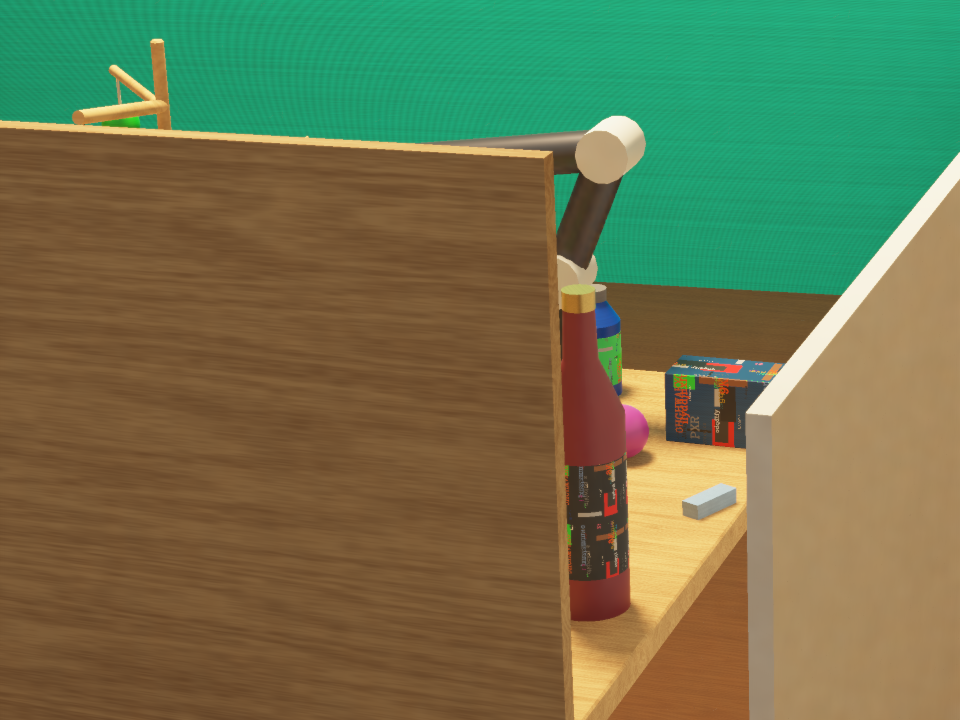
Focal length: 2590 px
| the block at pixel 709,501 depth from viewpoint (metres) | 2.5 |
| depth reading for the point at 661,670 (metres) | 3.9 |
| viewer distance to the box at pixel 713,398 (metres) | 2.7 |
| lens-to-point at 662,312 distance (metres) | 5.6 |
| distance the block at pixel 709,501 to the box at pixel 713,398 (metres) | 0.2 |
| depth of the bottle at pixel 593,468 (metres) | 2.3 |
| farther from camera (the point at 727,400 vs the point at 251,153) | point at 727,400 |
